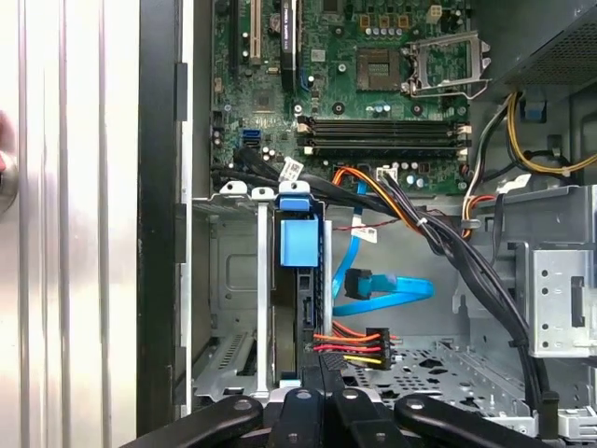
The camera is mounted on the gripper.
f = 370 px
Input: Estimate how far from the lens pixel (451, 49) is. (Unit: centimetres) Return JSON.
Output: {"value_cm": 35.3}
Input: Using depth, how far is pixel (297, 36) from pixel (451, 49), in centimetres? Return JSON.
Output: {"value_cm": 16.6}
Input: How far is pixel (90, 262) from me, looking through this camera, in centimetres? Return JSON.
Output: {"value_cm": 36.6}
Input: How much extra depth does pixel (513, 89) have over pixel (302, 404), in centimetres? Return JSON.
Output: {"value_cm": 22.7}
Input: Which sits closer to the camera, pixel (264, 133) or pixel (297, 36), in this frame? Return JSON.
Output: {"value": "pixel (297, 36)"}
Input: What's the depth of pixel (398, 69) in this frame, in centimetres? Return JSON.
Output: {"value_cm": 35.1}
Input: Measure how far pixel (264, 133) and pixel (513, 89) are from each other. (Unit: centimetres) Return JSON.
Output: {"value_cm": 23.2}
